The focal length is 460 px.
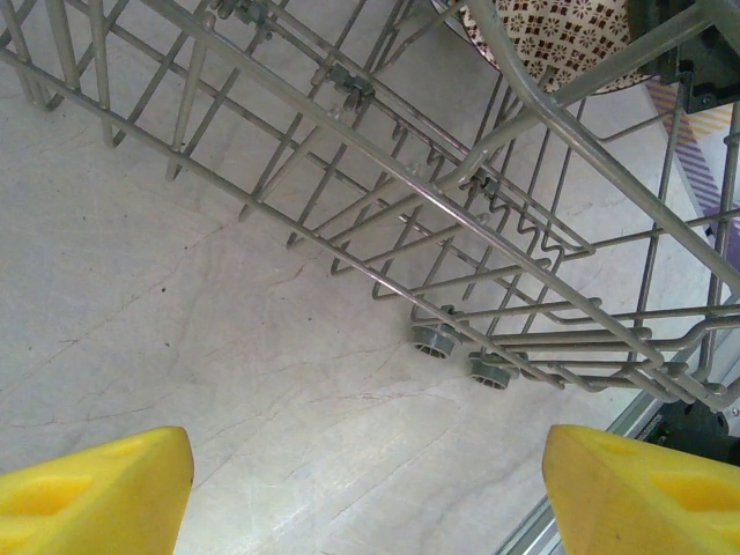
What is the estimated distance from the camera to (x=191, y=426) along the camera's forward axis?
24.5 centimetres

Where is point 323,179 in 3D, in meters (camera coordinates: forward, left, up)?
(0.301, 0.027, 0.066)

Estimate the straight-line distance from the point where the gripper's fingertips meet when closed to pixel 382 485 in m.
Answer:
0.217

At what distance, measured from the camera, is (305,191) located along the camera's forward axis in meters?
0.295

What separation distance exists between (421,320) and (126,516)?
0.246m

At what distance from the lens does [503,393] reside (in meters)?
0.341

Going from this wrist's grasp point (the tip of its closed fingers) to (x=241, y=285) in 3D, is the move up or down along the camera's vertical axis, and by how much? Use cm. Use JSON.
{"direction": "up", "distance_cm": 3.2}

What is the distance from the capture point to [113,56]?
0.255 m

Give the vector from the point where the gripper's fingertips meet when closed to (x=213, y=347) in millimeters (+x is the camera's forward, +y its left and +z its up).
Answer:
(163, 86, -3)

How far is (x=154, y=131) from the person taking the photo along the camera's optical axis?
0.850ft

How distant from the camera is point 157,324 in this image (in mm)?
245

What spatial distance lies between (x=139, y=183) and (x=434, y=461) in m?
0.253

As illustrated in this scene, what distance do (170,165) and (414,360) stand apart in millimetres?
196

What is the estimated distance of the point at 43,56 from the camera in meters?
0.239

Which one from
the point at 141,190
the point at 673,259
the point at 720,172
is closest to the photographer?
the point at 141,190

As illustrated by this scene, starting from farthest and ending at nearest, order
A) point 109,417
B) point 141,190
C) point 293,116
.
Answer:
point 293,116
point 141,190
point 109,417

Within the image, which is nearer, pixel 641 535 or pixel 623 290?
pixel 641 535

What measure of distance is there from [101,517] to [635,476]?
0.078 metres

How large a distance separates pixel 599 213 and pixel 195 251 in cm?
36.0

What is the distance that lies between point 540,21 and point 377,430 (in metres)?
0.260

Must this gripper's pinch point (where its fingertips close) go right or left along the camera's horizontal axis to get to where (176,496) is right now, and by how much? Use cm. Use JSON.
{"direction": "left", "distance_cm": 3.7}

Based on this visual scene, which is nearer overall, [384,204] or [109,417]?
[109,417]

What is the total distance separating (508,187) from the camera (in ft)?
1.212

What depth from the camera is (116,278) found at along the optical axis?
239mm

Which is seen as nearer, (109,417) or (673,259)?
(109,417)

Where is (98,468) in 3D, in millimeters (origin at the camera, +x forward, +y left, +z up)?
(72, 42, -30)

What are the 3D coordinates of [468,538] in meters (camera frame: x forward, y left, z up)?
(0.309, -0.072, -0.178)
